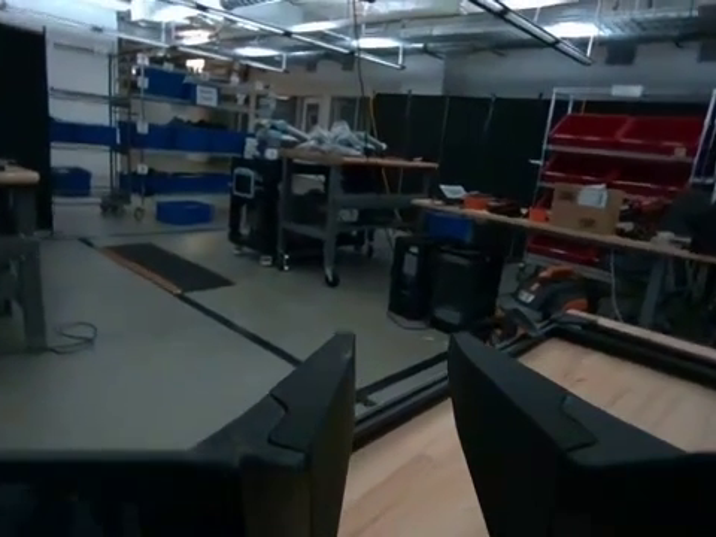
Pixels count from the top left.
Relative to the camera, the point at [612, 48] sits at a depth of 14.7 ft.
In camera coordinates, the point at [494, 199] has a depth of 10.5 ft.
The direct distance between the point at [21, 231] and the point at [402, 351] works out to 6.4 ft.
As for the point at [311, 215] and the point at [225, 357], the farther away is the point at [311, 215].
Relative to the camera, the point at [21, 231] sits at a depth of 7.1 ft.
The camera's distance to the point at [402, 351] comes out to 9.0 ft.
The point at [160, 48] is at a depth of 16.9 ft.
